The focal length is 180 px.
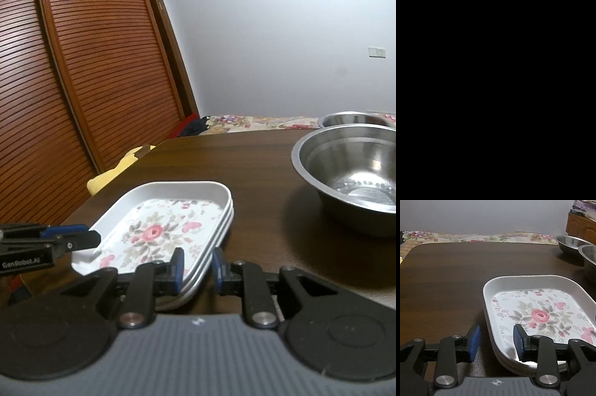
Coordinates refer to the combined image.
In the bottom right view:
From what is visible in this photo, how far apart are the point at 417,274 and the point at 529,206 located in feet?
6.992

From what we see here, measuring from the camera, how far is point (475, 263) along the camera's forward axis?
0.359 metres

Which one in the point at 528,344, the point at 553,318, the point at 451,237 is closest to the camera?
the point at 528,344

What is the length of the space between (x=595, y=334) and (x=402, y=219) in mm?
2339

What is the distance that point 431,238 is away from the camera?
1.258m

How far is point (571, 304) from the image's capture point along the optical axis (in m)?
0.241

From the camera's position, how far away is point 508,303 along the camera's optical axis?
0.226 metres

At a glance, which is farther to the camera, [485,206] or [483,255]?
[485,206]

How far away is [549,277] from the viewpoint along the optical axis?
256mm

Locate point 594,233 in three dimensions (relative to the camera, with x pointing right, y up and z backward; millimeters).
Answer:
(1098, 717, -1671)

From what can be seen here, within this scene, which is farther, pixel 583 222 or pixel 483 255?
pixel 583 222

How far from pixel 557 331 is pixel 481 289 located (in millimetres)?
139

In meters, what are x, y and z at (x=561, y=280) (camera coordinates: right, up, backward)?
(0.098, 0.026, -0.260)

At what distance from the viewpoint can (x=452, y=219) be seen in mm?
1966

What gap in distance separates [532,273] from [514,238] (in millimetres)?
1175

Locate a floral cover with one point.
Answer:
(485, 237)

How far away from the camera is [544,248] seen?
483mm

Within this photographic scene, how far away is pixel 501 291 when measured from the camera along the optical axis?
0.239 meters

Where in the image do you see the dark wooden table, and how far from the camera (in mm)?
(449, 278), 302 mm
